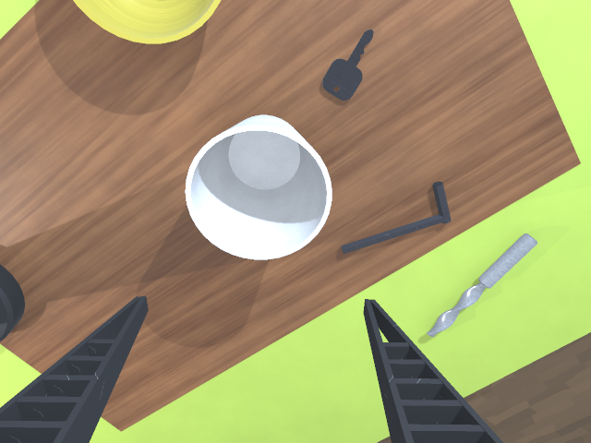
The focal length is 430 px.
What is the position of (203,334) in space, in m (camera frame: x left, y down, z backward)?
(0.082, 0.101, -0.381)

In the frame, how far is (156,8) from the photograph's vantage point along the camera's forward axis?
0.259 meters

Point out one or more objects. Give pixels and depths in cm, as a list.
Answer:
- cup (259, 189): 31.5 cm
- hex key (409, 227): 33.1 cm

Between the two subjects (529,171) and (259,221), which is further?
(529,171)

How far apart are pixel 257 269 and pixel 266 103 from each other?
13.4cm

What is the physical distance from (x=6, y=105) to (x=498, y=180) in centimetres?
35.3

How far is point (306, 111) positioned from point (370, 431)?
33.9cm

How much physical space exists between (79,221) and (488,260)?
0.329m

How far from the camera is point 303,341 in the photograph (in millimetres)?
389

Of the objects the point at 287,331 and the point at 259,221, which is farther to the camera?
the point at 287,331

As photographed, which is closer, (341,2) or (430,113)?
(341,2)

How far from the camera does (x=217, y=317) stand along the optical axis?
37.3cm

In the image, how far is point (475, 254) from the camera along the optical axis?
352 mm

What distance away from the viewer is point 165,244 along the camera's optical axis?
1.113 ft

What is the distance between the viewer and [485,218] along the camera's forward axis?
1.103 ft

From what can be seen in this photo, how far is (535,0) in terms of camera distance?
0.269 meters

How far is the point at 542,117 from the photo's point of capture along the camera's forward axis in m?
0.302

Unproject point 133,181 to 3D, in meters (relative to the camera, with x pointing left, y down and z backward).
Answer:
(0.120, -0.030, -0.315)
